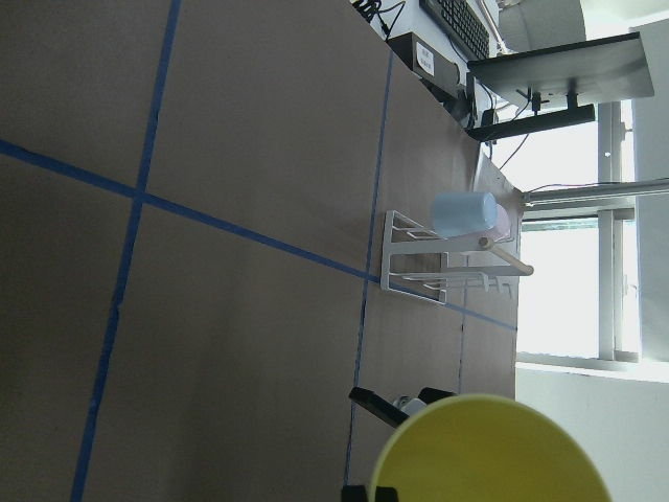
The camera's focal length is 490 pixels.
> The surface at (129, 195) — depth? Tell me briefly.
I'd say 0.439m.
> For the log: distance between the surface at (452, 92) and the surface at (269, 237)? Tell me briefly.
It comes to 0.748m.
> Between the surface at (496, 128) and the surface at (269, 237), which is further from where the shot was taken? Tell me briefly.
The more distant is the surface at (496, 128).
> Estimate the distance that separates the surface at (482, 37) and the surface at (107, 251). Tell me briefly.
1.382m
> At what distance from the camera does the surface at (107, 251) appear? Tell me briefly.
The camera is 0.421m from the surface at (107, 251).
